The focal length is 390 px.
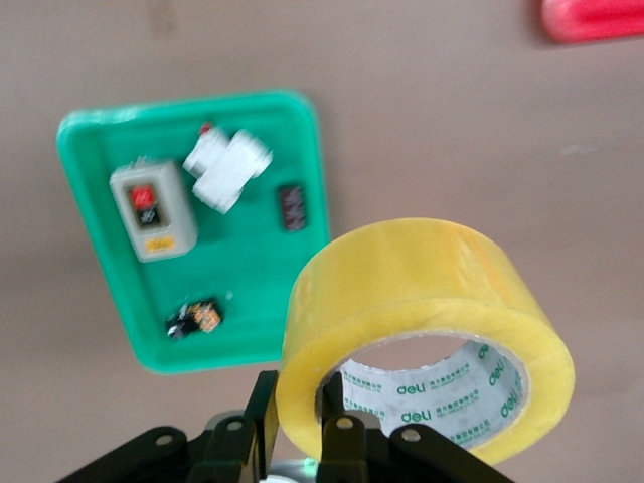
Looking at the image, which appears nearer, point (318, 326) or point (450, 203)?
point (318, 326)

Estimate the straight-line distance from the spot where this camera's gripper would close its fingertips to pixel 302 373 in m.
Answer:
0.038

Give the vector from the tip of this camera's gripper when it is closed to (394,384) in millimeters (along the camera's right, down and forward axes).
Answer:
(44, 6, 26)

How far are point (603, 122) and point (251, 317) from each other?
19.07 inches

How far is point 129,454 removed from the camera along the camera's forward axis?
10.3cm

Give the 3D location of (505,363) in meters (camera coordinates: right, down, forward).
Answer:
(0.072, 0.047, 0.156)

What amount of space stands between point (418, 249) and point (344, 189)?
33.0 cm

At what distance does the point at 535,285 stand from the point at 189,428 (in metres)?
0.550

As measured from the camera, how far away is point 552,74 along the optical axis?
414mm

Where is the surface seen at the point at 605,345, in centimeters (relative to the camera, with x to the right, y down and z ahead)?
(42.1, 15.0, 58.1)

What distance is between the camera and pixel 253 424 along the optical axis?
11.9cm

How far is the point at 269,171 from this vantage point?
440 mm

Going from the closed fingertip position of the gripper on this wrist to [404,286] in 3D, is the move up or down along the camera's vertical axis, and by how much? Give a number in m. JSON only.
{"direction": "up", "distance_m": 0.050}

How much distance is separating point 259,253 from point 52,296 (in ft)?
0.879

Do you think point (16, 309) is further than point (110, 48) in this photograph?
Yes

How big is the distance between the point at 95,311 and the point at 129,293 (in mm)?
73

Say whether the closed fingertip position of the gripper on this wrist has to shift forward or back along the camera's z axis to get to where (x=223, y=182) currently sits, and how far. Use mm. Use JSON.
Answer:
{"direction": "forward", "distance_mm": 245}

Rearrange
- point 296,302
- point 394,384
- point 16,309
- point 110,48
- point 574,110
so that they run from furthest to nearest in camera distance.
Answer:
point 16,309 > point 574,110 > point 110,48 > point 394,384 > point 296,302

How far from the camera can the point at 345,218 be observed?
469 mm

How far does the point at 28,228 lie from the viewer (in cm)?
44.9

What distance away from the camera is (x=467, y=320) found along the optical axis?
0.116 meters

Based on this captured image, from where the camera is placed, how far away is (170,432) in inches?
4.42

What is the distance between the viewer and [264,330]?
0.527 metres

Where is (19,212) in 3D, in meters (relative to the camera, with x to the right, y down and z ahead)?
(-0.348, -0.038, 0.441)

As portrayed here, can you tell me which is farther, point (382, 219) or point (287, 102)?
point (382, 219)

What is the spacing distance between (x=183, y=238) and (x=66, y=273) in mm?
181

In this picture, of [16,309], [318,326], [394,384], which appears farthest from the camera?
[16,309]
